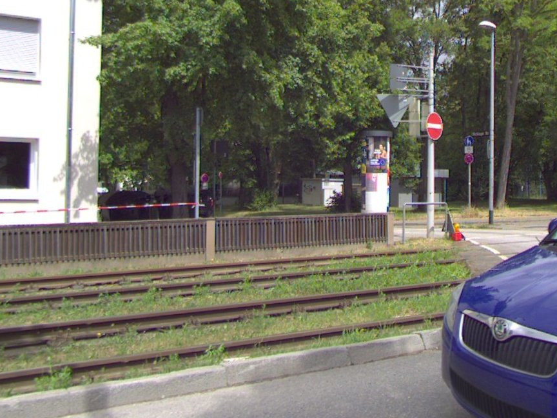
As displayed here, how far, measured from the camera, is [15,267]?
32.4 feet

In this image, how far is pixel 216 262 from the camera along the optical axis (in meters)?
10.4

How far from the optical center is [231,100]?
49.8 feet

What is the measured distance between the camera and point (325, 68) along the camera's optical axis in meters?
16.4

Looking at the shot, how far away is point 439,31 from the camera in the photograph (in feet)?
117

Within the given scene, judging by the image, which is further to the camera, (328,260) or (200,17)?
(200,17)

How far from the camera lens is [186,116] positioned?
16766 mm

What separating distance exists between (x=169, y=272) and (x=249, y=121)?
8234 mm

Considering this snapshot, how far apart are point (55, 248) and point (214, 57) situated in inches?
215

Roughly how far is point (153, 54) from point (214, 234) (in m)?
5.39

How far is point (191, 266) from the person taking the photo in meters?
10.3

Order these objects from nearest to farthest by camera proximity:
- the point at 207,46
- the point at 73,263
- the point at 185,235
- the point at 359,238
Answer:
1. the point at 73,263
2. the point at 185,235
3. the point at 359,238
4. the point at 207,46

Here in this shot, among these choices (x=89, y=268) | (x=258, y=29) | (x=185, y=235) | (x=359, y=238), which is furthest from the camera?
(x=258, y=29)

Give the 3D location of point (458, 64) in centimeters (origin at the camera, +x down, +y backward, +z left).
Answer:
(-857, -3830, -1122)

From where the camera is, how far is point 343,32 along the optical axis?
1669 centimetres

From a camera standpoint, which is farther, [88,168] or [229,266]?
[88,168]

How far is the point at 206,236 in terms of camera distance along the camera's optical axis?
11.3 m

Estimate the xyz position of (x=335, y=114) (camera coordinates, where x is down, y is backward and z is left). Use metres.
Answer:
(-4.44, -30.69, -2.81)

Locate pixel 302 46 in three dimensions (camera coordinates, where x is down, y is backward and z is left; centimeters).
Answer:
(-397, -1595, -62)

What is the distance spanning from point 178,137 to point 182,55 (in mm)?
4377

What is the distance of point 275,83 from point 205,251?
15.4 ft

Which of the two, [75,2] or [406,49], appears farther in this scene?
[406,49]

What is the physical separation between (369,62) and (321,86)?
50.7 feet
